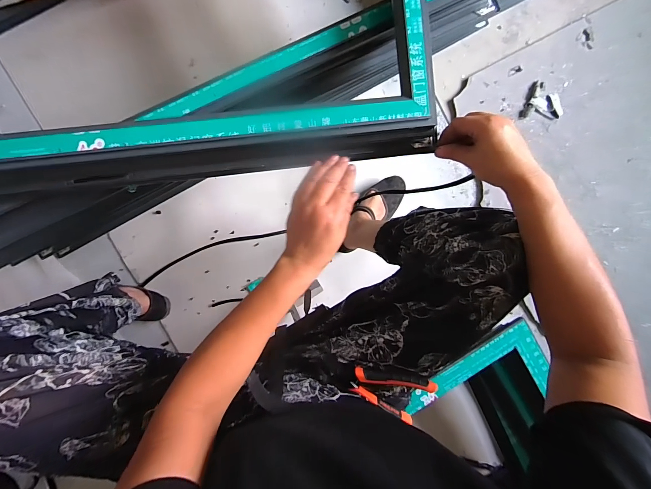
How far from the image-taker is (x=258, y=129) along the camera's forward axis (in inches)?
14.79

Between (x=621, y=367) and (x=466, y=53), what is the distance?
87.0 cm

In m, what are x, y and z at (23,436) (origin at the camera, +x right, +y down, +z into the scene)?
(-0.351, 0.224, 0.353)

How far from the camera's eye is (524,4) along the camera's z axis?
0.861 m

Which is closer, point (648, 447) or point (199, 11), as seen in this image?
point (648, 447)

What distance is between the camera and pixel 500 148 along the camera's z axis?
0.365 meters

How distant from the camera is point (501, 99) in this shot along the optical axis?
86.1cm

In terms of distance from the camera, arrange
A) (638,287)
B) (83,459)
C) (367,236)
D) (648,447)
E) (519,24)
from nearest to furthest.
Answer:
1. (648,447)
2. (83,459)
3. (367,236)
4. (519,24)
5. (638,287)

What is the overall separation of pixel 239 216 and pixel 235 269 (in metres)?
0.146

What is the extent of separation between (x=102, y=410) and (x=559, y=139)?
123.9cm

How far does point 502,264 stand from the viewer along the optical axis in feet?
1.236

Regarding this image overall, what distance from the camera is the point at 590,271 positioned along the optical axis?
0.325 meters

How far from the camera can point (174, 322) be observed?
2.741 feet

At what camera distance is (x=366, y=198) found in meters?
0.803

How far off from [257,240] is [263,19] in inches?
22.93

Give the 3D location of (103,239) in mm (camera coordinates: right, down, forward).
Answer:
(-619, -13, 846)

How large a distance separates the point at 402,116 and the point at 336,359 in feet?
1.179

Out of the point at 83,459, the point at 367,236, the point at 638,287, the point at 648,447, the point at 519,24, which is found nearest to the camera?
the point at 648,447

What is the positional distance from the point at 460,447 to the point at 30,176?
1167mm

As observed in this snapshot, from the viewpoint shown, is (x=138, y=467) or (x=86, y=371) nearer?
(x=138, y=467)

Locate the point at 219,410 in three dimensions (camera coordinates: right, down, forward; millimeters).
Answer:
(-125, 194, 356)

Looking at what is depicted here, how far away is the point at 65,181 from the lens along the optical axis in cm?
42.7

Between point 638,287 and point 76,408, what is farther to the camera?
point 638,287
